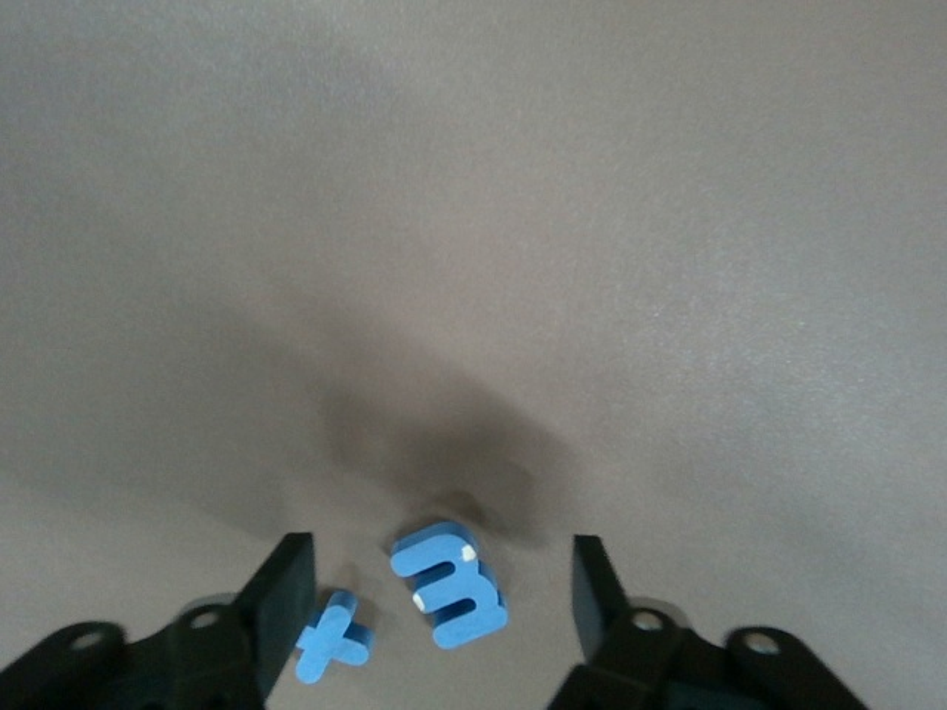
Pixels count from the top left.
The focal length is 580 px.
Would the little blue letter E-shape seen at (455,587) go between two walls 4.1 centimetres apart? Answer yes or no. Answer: yes
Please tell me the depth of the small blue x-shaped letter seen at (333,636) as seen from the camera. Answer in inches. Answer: 6.6
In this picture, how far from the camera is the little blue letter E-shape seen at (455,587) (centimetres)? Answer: 16.4
